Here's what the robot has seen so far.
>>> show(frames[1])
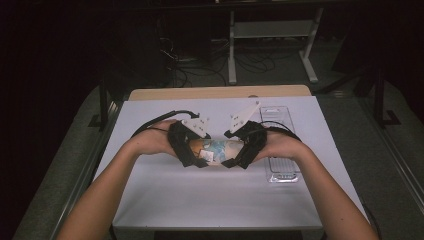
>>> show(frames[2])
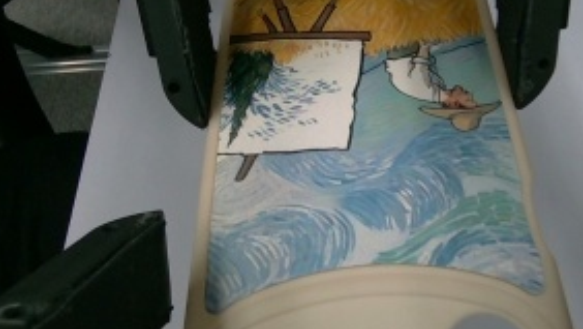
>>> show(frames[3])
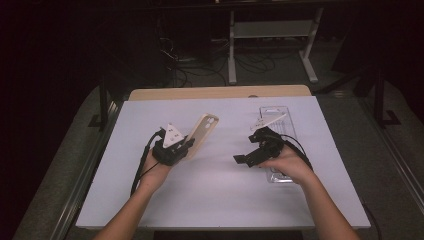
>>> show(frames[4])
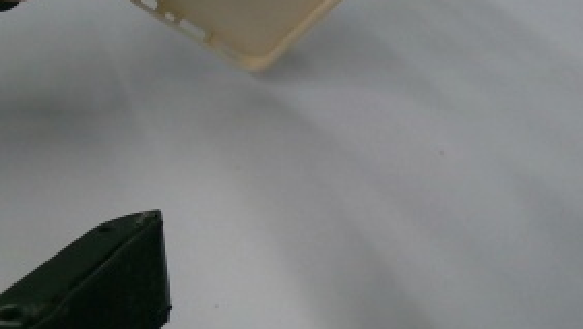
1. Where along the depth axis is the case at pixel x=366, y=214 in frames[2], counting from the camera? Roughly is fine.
10cm
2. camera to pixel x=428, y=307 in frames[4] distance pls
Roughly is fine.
17cm
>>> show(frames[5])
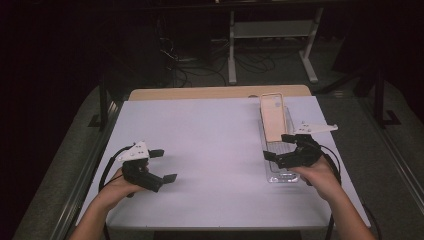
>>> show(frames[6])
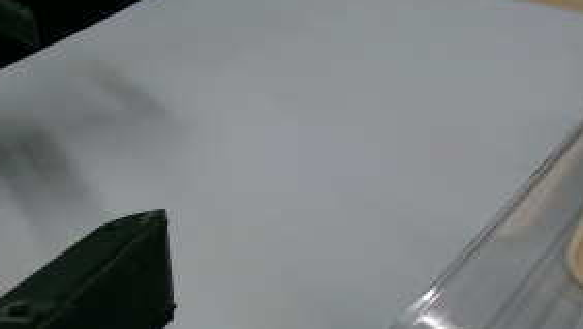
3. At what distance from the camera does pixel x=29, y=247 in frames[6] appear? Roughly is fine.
32cm
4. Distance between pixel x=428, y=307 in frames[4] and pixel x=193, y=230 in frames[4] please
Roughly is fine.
12cm
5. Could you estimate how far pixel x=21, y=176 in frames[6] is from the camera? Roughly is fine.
38cm
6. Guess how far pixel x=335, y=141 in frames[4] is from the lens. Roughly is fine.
23cm
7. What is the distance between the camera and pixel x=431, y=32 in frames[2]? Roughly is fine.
12cm
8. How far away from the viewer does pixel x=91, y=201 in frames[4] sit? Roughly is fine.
26cm
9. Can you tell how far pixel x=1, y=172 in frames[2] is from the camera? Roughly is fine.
35cm
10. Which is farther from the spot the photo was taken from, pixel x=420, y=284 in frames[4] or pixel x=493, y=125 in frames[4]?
pixel x=493, y=125 in frames[4]
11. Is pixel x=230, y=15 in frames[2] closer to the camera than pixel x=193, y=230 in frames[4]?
yes
